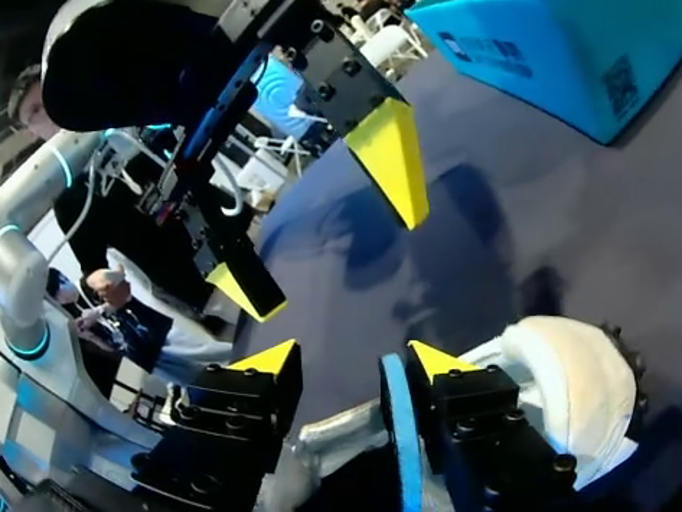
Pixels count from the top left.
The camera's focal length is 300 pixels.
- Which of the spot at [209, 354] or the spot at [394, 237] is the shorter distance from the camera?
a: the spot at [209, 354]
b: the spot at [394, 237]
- b: the spot at [394, 237]
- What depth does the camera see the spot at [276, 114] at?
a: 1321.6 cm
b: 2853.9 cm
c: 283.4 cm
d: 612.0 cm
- c: 283.4 cm
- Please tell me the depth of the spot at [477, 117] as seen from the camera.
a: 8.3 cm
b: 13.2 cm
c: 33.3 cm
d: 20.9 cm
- c: 33.3 cm
